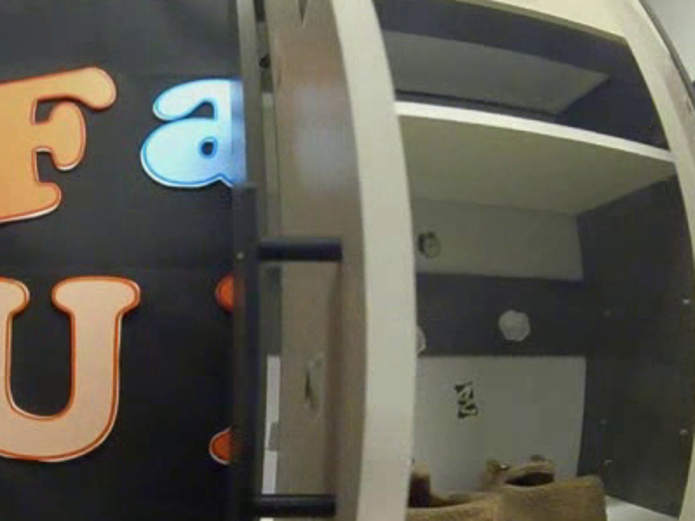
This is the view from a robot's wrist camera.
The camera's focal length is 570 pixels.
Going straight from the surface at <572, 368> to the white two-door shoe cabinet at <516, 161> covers 36.9cm.
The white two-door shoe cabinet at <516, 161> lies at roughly 61.8cm from the camera.
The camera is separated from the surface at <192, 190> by 82.3cm.
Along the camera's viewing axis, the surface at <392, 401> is 15.7cm out.
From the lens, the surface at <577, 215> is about 81.0cm away.
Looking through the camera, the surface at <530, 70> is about 69.1cm away.
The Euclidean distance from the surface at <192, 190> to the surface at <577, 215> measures 59.2cm.
